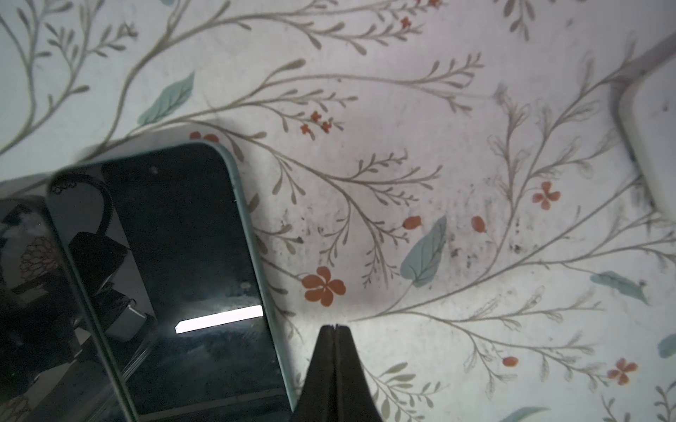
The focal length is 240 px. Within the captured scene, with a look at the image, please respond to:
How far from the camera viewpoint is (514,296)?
115 mm

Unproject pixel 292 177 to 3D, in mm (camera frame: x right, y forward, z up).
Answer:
(-19, 102, 11)

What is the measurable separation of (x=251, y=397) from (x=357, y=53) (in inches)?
5.82

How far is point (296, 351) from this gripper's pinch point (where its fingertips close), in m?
0.031

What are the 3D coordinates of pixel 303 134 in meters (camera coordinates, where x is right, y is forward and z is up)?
(-0.014, 0.099, 0.028)

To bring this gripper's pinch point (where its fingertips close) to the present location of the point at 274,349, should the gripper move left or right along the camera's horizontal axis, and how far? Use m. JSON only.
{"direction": "left", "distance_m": 0.026}

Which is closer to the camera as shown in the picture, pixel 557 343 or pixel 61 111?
pixel 61 111

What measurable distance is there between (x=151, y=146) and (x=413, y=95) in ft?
0.363

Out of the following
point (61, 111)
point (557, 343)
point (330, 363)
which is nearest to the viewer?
point (330, 363)

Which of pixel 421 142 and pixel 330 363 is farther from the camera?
pixel 421 142

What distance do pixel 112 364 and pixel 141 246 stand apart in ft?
0.175

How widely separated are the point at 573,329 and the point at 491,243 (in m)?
0.064

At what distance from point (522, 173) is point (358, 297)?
9.1 centimetres

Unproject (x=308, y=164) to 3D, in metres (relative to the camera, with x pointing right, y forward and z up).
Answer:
(-0.012, 0.101, 0.016)

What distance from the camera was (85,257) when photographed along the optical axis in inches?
3.68

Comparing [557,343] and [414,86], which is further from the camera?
[557,343]

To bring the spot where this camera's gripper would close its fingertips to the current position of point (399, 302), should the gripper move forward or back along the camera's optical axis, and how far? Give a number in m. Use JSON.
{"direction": "forward", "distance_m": 0.019}

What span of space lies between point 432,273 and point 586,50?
11.0cm

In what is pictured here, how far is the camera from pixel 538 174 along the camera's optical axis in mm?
107

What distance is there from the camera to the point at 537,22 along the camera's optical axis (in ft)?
0.318

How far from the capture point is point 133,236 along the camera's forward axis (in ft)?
0.305

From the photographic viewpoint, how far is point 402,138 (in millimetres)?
102

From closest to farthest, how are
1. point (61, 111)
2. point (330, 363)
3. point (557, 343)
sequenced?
point (330, 363)
point (61, 111)
point (557, 343)

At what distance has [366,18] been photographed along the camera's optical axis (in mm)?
94

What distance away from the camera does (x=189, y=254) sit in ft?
0.312

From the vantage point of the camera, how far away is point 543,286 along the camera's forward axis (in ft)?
0.378

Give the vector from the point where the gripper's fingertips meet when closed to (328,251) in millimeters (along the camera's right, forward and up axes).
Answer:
(-2, 13, 31)
